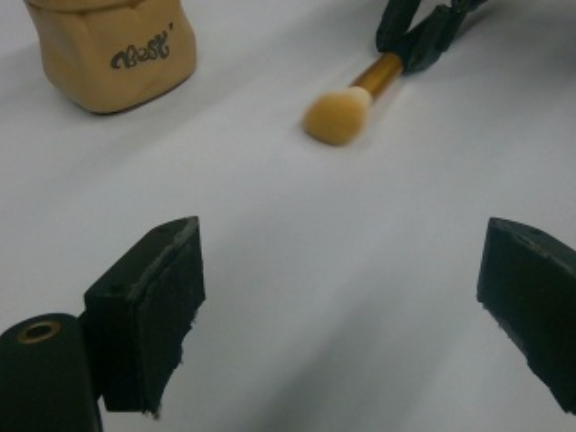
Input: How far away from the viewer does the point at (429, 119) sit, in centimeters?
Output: Around 23.6cm.
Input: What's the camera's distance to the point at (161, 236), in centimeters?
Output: Approximately 8.7cm.
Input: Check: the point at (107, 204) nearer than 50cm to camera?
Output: Yep.
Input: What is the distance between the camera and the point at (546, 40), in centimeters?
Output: 28.5cm.
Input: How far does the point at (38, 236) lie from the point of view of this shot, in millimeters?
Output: It's 190mm away.
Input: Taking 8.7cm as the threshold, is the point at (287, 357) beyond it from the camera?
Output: Yep.
